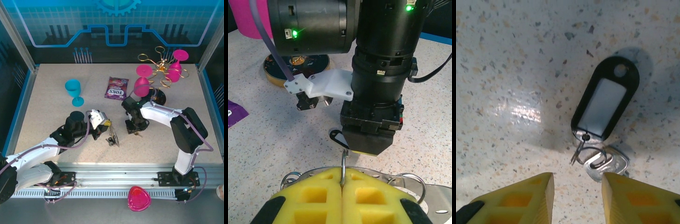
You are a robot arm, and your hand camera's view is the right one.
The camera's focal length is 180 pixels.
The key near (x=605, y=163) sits 0.9 inches from the gripper's fingertips.
